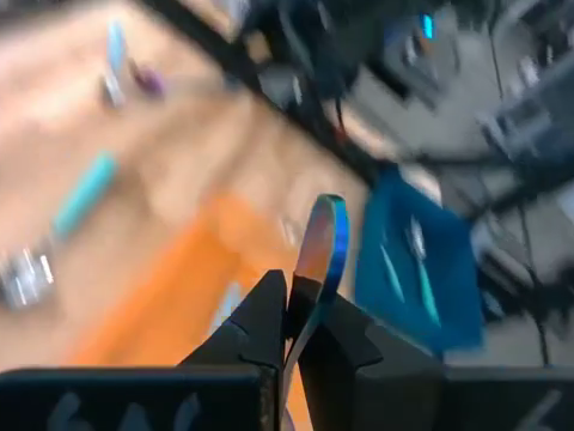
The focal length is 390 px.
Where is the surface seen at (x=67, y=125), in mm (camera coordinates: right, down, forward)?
(-255, -105, 429)

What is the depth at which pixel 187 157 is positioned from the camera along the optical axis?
50.8 cm

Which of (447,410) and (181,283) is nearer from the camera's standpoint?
(447,410)

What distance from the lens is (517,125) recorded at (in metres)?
2.906

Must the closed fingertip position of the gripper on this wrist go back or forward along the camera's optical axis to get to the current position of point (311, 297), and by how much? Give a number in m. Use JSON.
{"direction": "back", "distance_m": 0.026}

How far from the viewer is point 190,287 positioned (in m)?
0.411

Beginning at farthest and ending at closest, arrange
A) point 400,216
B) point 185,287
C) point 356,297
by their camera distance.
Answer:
1. point 400,216
2. point 356,297
3. point 185,287

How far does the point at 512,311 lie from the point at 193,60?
0.758m

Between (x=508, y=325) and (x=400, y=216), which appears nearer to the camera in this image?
(x=400, y=216)

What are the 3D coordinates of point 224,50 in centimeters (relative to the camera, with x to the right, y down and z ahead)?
(-11.2, -29.0, 67.8)

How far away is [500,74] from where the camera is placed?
3.475 metres

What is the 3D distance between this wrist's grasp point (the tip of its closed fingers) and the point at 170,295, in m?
0.315

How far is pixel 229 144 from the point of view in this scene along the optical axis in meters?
0.570

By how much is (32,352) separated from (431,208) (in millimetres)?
629

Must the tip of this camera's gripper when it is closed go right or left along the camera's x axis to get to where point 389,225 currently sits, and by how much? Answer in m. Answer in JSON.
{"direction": "right", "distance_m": 0.173}

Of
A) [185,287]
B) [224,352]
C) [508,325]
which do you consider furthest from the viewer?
[508,325]

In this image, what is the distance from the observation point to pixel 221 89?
63.2 centimetres

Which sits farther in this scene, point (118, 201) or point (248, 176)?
point (248, 176)

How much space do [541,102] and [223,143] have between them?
3026 millimetres

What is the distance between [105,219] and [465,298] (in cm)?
52.1

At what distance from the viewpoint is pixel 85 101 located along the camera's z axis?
461mm

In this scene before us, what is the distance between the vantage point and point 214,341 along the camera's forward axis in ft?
0.214

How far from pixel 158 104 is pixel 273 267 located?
277mm

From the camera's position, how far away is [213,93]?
613mm

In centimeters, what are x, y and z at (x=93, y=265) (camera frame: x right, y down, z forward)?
(-19.0, 4.9, 36.4)

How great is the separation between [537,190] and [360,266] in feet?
1.028

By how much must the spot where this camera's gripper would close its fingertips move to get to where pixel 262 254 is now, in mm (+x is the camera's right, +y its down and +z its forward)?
(-33, 29, 384)
